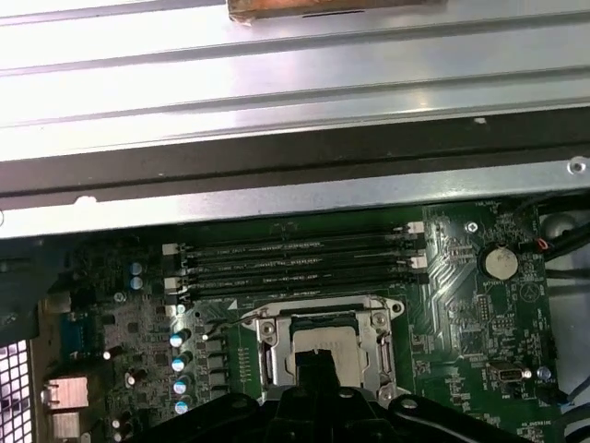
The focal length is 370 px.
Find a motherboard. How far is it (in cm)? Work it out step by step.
Pixel: (177, 308)
Edge pixels: (61, 343), (549, 319)
Size in pixels = sqrt((549 - 61)**2 + (343 - 319)**2) = 489 px
Actual size ~ 30.5 cm
Distance from the camera = focal length * actual size / size in pixels = 370 * 30.5 / 489 = 23.1 cm
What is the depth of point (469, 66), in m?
0.261
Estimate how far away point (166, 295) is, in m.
0.216
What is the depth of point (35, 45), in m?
0.266
